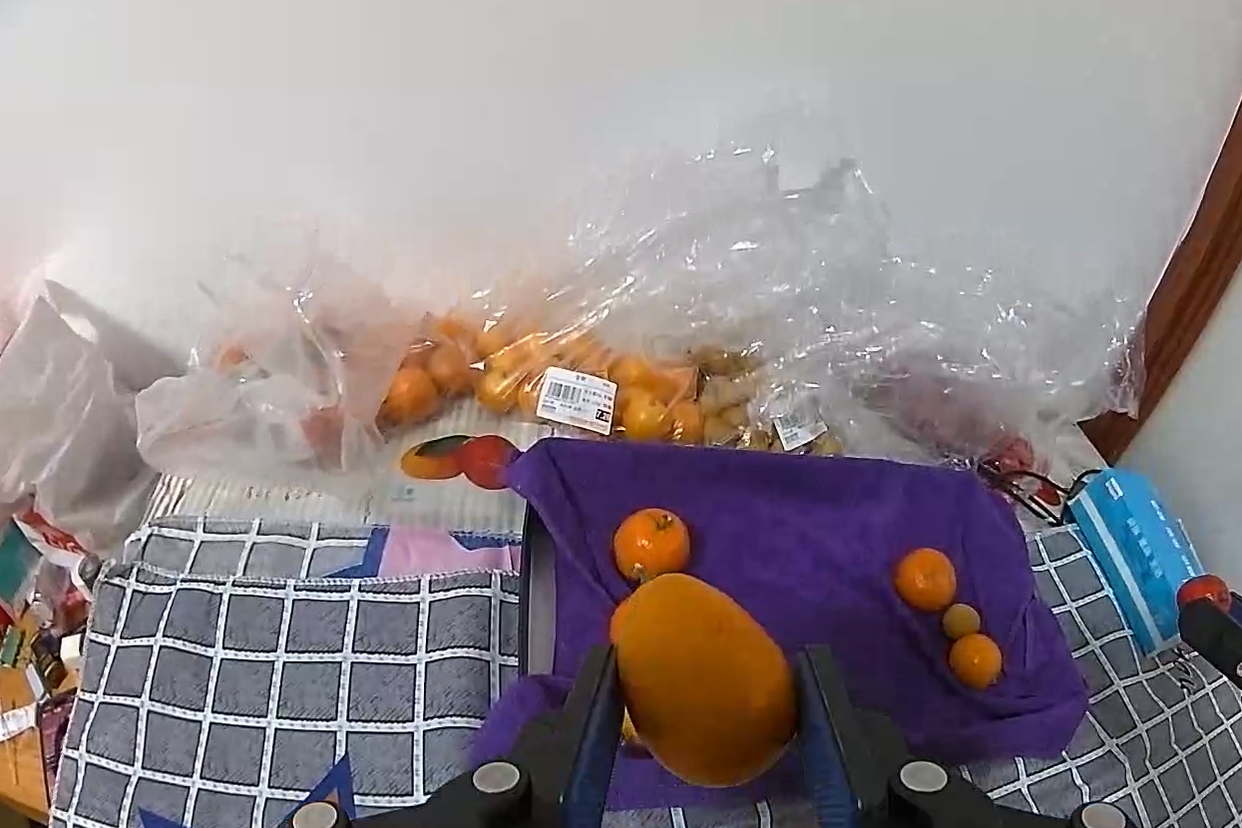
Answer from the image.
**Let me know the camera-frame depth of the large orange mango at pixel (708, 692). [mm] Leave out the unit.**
105

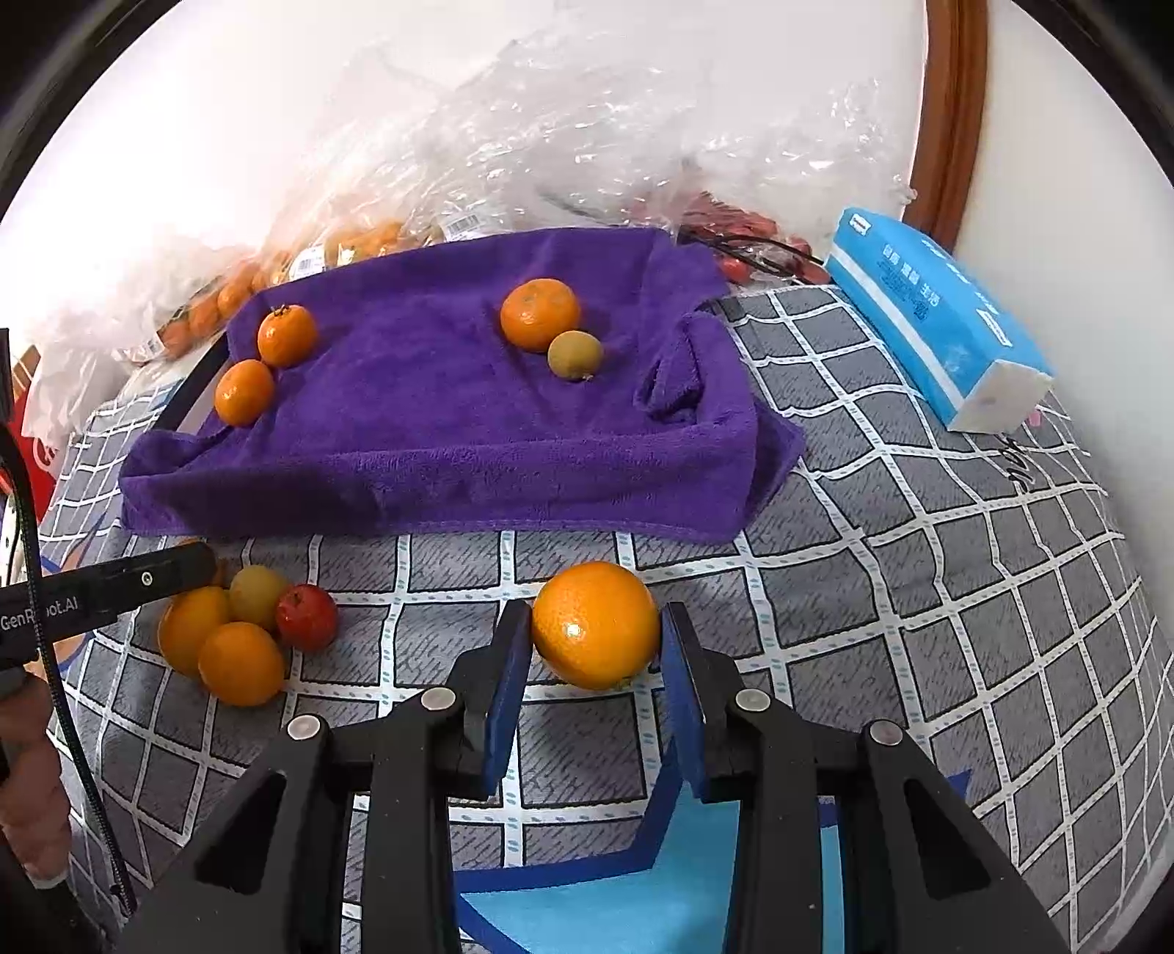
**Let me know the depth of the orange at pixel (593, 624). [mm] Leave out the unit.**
105

